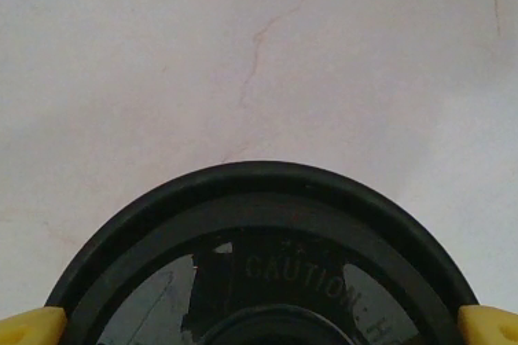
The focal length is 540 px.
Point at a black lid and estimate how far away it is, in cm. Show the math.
Pixel: (261, 309)
Opposite edges: (68, 314), (455, 314)
Apparent size = 455 - 68 = 387 px
Physical size ≈ 6.4 cm
Depth = focal length × physical size / apparent size = 540 × 6.4 / 387 = 8.9 cm
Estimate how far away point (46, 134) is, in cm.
20.4
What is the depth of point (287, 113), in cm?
21.3
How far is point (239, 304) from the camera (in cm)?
8.8
